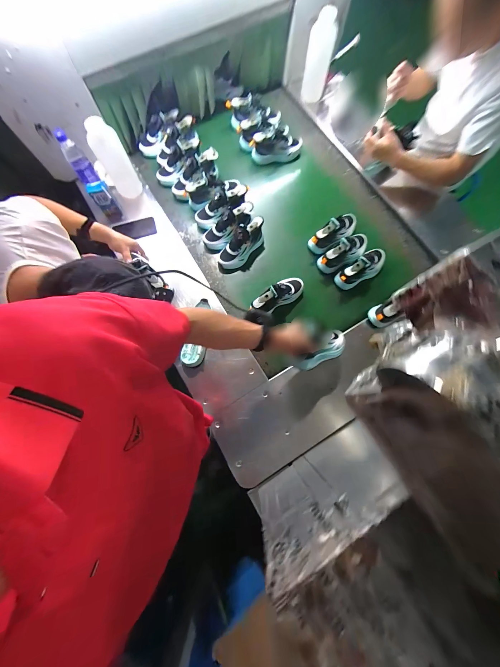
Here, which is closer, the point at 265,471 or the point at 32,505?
the point at 32,505

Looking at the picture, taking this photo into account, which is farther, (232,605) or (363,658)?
(232,605)

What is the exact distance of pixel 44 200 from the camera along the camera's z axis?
0.737 m

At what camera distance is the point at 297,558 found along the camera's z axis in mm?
361

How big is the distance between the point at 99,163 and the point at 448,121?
1.316 metres

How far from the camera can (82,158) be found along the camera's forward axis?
824 millimetres

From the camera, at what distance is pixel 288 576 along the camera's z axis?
341 millimetres

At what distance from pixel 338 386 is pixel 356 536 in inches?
19.55

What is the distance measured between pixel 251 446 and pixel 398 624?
0.470 m

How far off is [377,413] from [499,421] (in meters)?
0.136

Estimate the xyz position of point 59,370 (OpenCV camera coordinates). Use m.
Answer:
(-0.130, 0.025, 0.166)

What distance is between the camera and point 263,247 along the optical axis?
93.8 cm

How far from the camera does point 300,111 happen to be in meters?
1.039

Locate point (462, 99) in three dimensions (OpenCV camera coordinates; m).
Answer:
(0.713, -0.784, 0.814)

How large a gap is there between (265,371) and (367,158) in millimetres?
1135

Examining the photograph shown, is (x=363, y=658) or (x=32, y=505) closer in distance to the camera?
(x=32, y=505)

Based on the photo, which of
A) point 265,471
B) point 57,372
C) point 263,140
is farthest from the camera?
point 263,140

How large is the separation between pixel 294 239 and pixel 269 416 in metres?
0.671

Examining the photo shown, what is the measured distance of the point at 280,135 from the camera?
0.954m

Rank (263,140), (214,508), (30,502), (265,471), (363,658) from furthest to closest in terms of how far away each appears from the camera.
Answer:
(214,508), (263,140), (265,471), (363,658), (30,502)

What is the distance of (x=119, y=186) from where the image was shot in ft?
3.257

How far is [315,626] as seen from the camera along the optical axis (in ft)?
1.044

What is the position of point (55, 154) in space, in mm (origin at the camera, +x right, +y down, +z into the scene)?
(-703, -646, 877)
